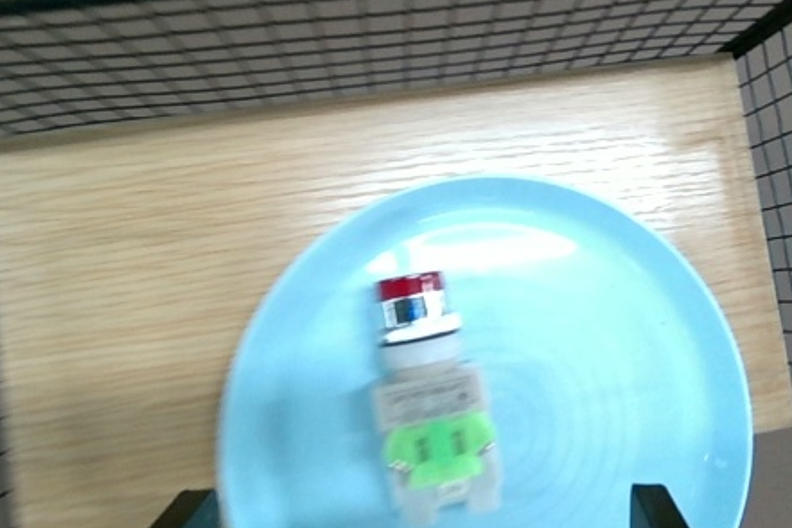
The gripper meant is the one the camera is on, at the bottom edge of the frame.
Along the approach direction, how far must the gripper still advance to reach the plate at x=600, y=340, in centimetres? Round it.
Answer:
11 cm
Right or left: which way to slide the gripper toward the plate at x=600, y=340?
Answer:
right
